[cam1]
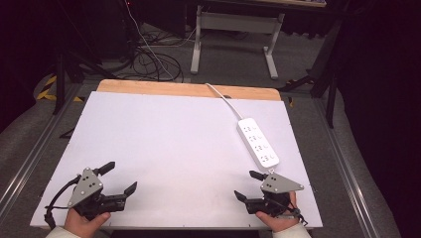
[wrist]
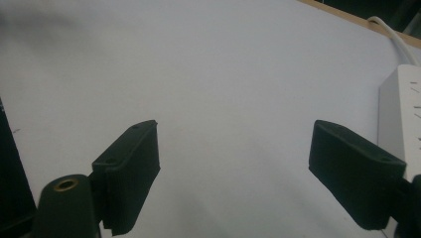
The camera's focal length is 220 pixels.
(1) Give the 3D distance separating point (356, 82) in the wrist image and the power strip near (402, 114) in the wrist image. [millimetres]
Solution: 90 millimetres.
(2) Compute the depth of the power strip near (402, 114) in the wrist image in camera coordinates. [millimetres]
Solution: 184 millimetres.
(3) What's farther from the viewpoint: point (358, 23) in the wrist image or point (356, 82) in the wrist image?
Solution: Point (358, 23) in the wrist image.
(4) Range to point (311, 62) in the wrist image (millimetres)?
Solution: 288 millimetres.
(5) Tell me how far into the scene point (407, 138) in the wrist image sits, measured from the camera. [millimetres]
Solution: 165 millimetres.
